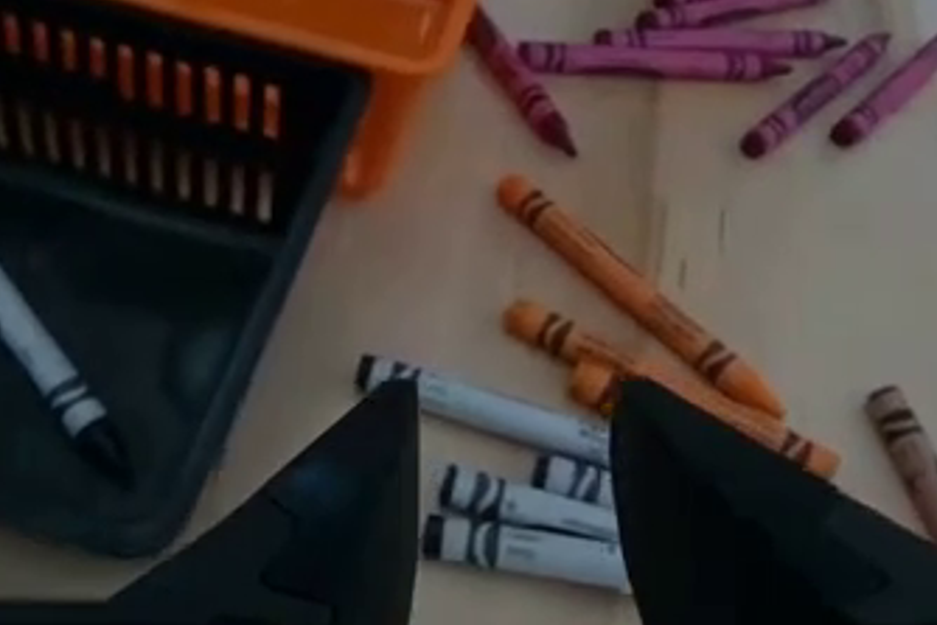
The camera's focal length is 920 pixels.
- If rows were numbered upward starting from the bottom edge, which of the white crayon at pixel <562, 435> or the grey-white crayon at pixel <511, 550> would be in a lower-numbered row?
(A) the grey-white crayon
(B) the white crayon
- (A)
- Would a left-to-right scan of this photo reach the grey-white crayon at pixel <511, 550> before the brown crayon at pixel <921, 472>?
(A) no
(B) yes
- (B)
- Suppose a check flags an error unless the brown crayon at pixel <921, 472> sits right of the gripper from the camera's view. Would the check pass?
(A) no
(B) yes
- (B)
- Camera's view: is rightward or leftward the way to push the grey-white crayon at pixel <511, 550> so it ends up touching the orange-brown crayon at pixel <716, 365>?
(A) leftward
(B) rightward
- (B)
- Sweeping your eyes left to right across the picture, which one do you see second, the orange-brown crayon at pixel <716, 365> or the white crayon at pixel <562, 435>?
(A) the orange-brown crayon
(B) the white crayon
- (A)
